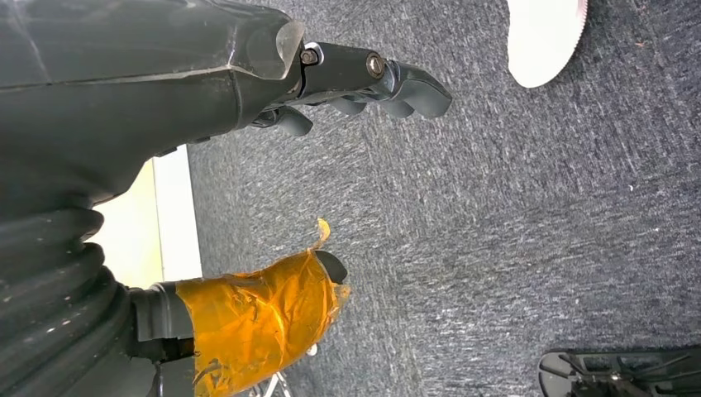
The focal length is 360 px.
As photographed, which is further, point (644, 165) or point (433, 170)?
point (433, 170)

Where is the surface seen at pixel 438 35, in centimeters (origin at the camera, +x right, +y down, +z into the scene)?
(18.4, -35.5, 75.9)

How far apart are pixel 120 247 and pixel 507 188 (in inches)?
49.57

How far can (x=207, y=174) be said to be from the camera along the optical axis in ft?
4.504

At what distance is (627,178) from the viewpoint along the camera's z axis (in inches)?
21.54

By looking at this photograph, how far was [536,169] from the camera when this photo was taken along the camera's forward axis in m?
0.632

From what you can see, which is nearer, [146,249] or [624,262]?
[624,262]

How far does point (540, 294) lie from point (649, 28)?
0.451m

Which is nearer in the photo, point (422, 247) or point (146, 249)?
point (422, 247)

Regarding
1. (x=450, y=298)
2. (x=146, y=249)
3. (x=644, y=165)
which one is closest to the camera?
(x=644, y=165)

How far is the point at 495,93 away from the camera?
681mm

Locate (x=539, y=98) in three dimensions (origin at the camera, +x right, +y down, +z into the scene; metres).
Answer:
(0.333, -0.185, 0.631)

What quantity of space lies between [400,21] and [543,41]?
1.138 ft

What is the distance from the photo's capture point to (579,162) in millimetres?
590

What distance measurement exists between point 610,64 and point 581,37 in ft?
0.219

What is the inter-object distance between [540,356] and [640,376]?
140mm

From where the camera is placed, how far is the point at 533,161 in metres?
0.635

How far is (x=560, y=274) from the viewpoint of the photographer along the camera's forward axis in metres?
0.605

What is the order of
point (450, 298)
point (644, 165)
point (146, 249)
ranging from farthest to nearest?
point (146, 249)
point (450, 298)
point (644, 165)

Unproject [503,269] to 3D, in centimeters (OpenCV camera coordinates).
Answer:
(28.3, 12.7, 66.7)

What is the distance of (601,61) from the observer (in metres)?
0.572

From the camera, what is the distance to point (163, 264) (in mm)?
1333

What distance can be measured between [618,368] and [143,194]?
1.455 meters
